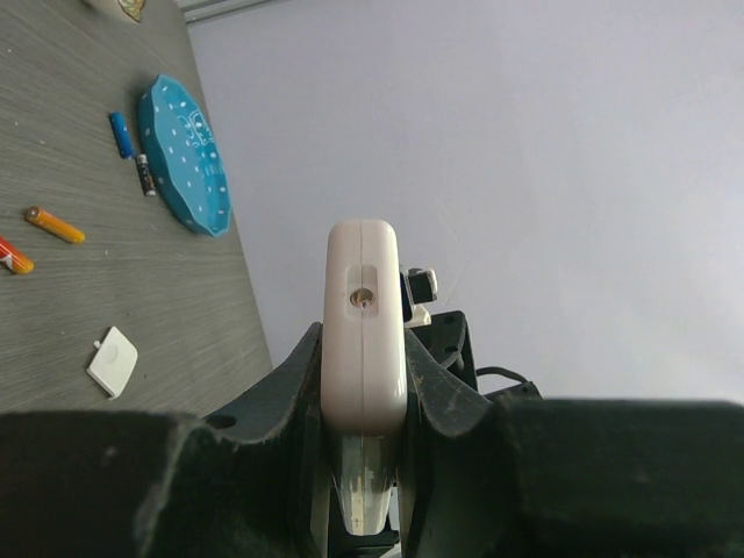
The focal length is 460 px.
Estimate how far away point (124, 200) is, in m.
0.418
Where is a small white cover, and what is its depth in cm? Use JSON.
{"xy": [112, 359], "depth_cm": 33.8}
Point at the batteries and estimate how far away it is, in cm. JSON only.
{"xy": [55, 224], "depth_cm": 30.6}
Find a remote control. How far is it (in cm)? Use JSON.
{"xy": [364, 337], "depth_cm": 8.6}
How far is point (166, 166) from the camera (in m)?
0.471
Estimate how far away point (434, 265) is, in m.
0.774
